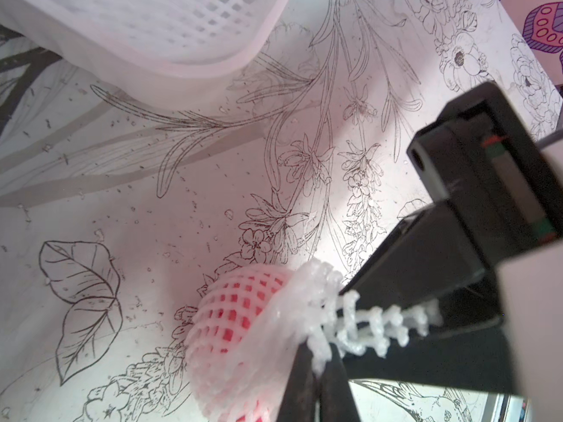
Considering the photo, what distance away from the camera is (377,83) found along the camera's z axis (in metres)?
0.264

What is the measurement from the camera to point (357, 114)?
0.250 metres

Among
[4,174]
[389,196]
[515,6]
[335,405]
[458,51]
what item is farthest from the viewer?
[515,6]

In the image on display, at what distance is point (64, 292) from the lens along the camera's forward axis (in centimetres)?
16.6

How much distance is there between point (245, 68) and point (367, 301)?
0.188m

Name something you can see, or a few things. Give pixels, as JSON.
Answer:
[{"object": "foam net", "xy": [233, 313]}]

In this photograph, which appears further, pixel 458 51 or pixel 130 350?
pixel 458 51

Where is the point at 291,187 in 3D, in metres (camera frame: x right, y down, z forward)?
(0.009, -0.017, 0.218)

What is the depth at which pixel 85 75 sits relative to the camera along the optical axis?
0.600 ft

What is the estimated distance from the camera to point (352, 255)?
228 mm

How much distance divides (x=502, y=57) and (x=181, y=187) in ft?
1.461

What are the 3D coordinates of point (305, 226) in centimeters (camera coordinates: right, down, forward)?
(1.9, 1.0, 21.7)

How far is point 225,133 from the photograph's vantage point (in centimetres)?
20.7

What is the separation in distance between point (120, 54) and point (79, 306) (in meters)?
0.120

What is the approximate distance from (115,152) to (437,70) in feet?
1.049

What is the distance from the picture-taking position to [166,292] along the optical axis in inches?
7.13

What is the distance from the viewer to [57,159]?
0.172 meters

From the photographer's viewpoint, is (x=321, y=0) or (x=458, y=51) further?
(x=458, y=51)
